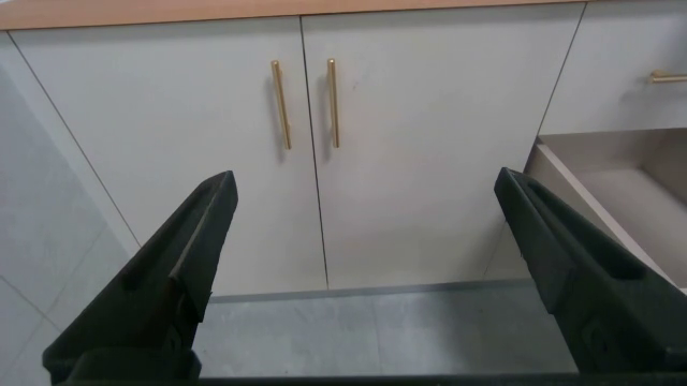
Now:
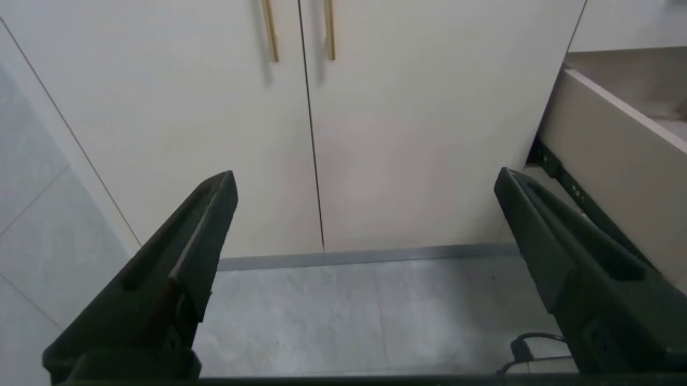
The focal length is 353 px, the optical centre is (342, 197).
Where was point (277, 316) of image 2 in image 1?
[285, 347]
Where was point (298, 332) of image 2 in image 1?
[305, 362]
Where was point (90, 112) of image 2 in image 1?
[127, 183]
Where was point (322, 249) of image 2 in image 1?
[326, 287]
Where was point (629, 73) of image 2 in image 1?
[598, 138]
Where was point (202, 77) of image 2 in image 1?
[224, 157]
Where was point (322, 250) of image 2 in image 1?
[326, 288]
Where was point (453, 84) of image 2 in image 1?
[441, 158]
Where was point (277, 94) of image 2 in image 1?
[288, 168]
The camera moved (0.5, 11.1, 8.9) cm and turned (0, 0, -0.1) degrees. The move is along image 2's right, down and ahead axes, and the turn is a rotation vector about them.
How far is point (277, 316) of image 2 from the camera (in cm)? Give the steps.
In image 1: (285, 347)
Lens distortion: small
Without the rotation = (285, 347) rotated by (0, 0, 0.1) degrees = (285, 347)
Shift in y = 347 − 316 = 31 px
Pixels from centre = 347 − 197 = 150 px
Depth = (focal length × move down − pixels from centre × move ahead) / shift = (353 × 11.1 − 150 × 8.9) / 31 = (3918.3 − 1335) / 31 = 2583.3 / 31 = 83.3 cm
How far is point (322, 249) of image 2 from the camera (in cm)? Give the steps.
In image 1: (326, 287)
Lens distortion: small
Without the rotation = (326, 287) rotated by (0, 0, 0.1) degrees = (326, 287)
Shift in y = 287 − 249 = 38 px
Pixels from centre = 287 − 197 = 90 px
Depth = (focal length × move down − pixels from centre × move ahead) / shift = (353 × 11.1 − 90 × 8.9) / 38 = (3918.3 − 801) / 38 = 3117.3 / 38 = 82.0 cm
